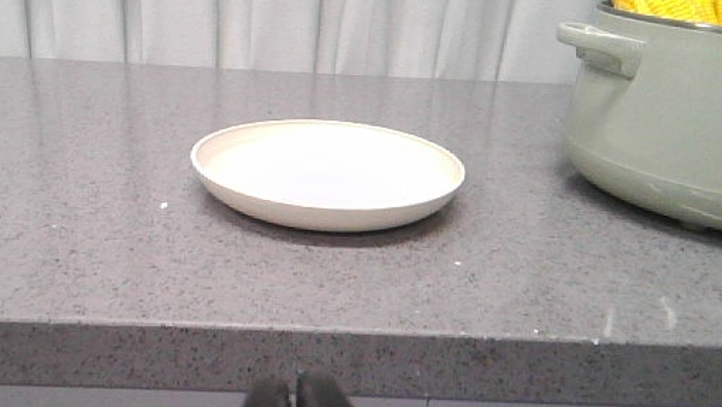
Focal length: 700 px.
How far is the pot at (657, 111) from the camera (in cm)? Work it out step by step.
True size ≈ 12.6 cm
Edges: (657, 19), (657, 212)
Apparent size = 212 - 19 = 193 px
Depth = focal length · true size / apparent size = 700 · 12.6 / 193 = 45.7 cm
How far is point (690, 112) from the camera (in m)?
0.444
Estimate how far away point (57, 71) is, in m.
0.852
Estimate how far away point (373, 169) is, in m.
0.556
